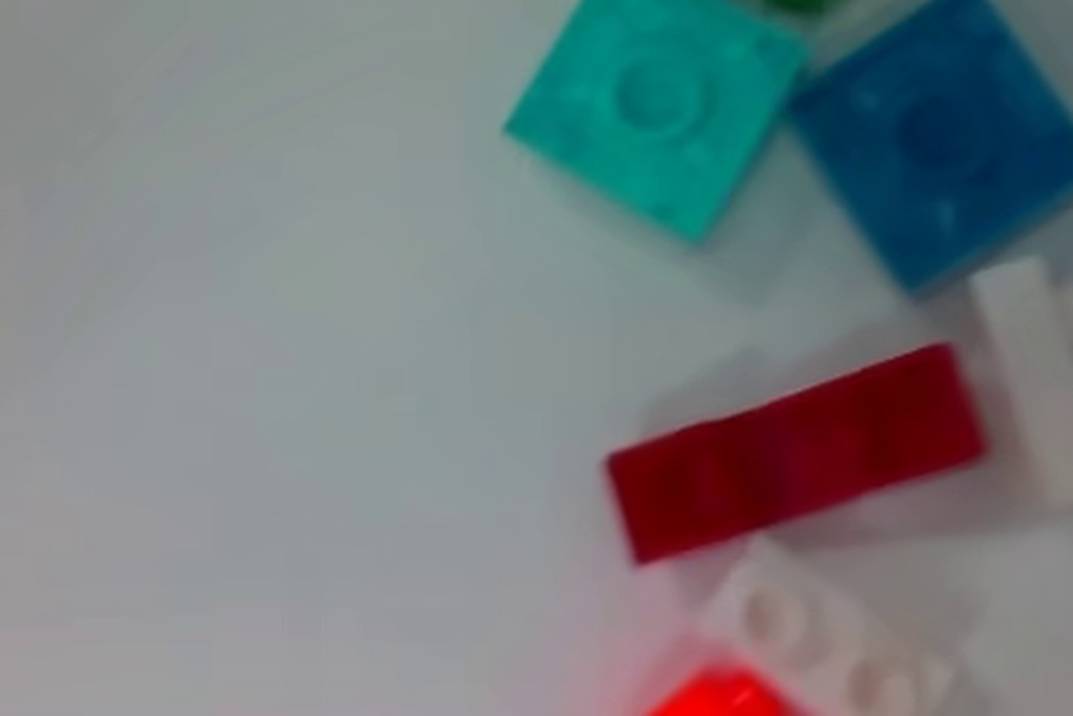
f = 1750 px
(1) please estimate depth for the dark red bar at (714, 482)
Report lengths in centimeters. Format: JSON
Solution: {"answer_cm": 23.3}
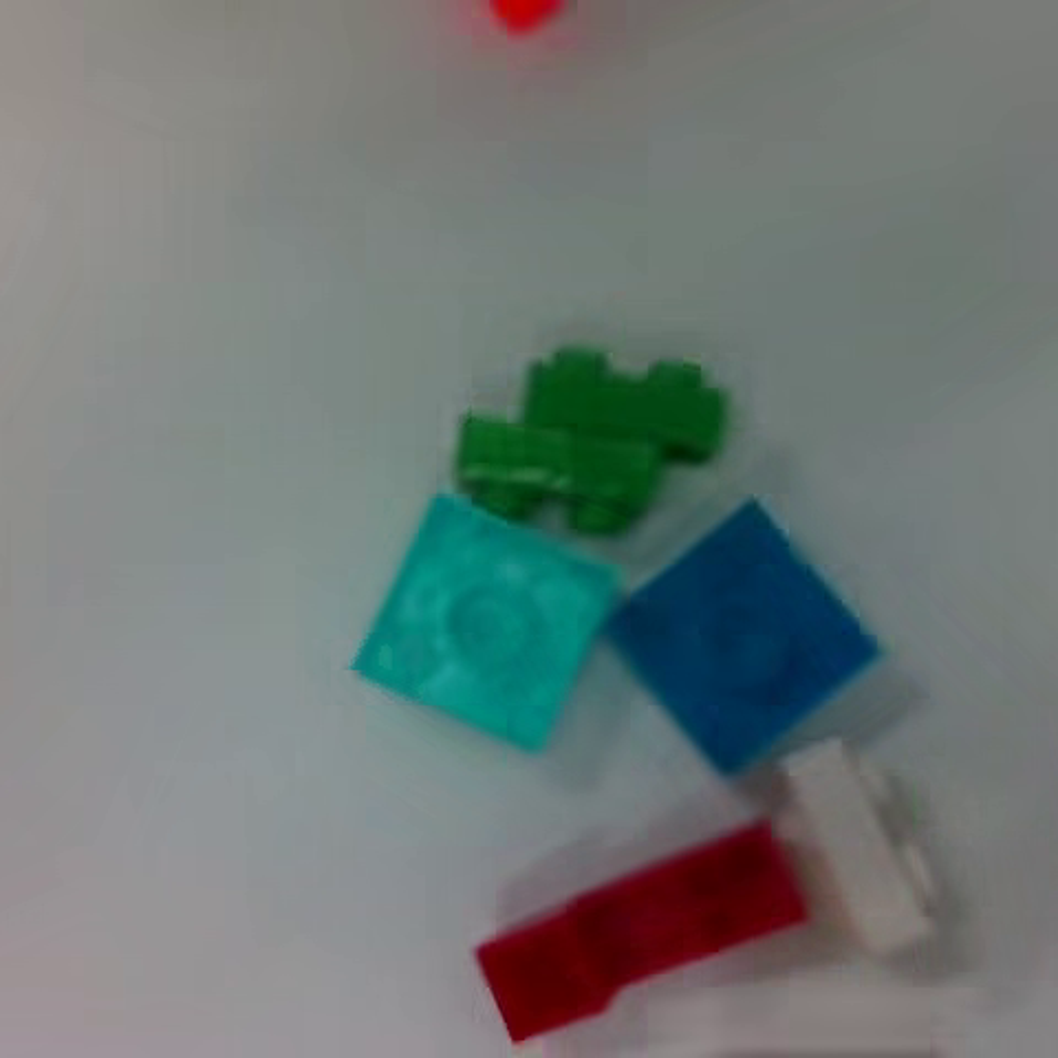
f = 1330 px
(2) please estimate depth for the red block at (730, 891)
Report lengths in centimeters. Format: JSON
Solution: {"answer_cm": 19.9}
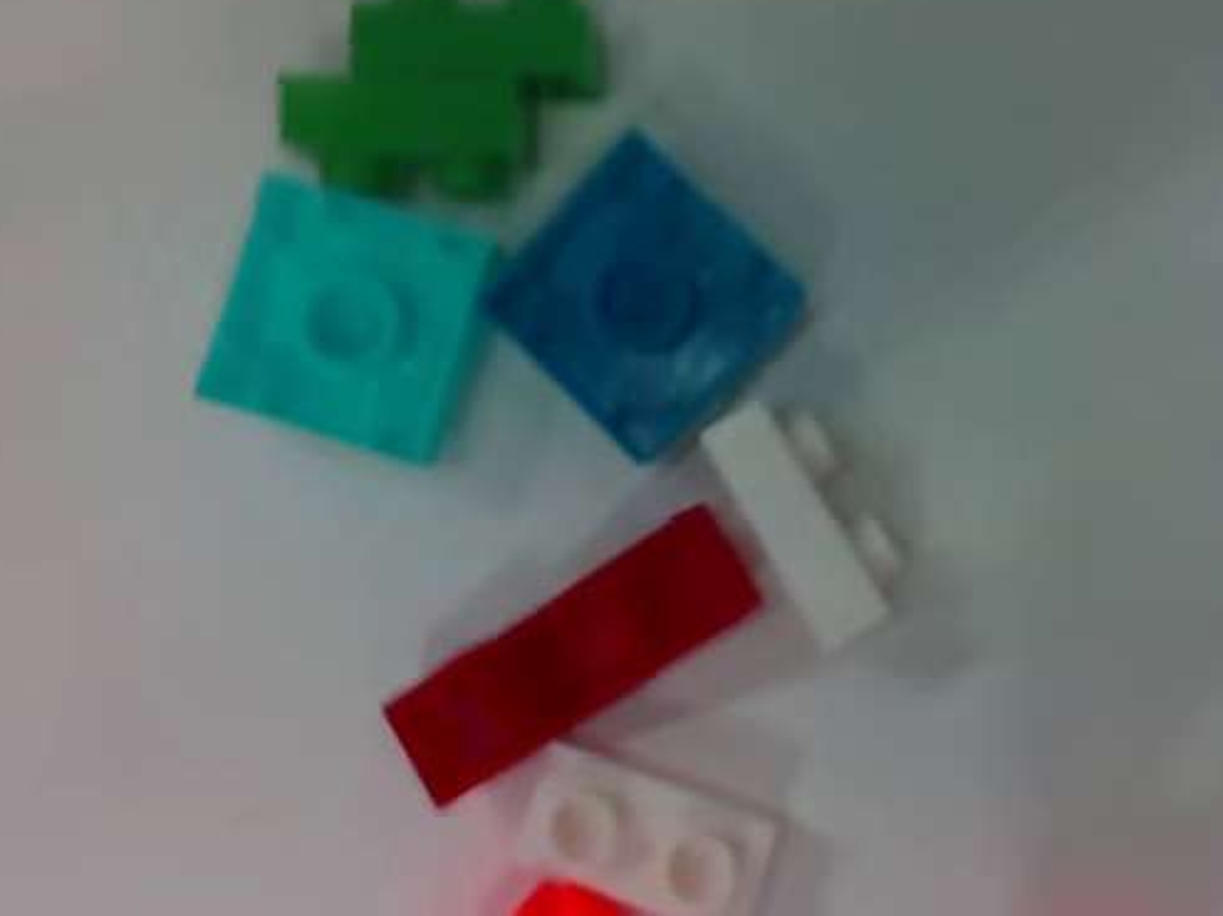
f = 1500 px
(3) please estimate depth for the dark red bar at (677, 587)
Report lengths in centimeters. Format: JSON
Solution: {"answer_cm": 18.9}
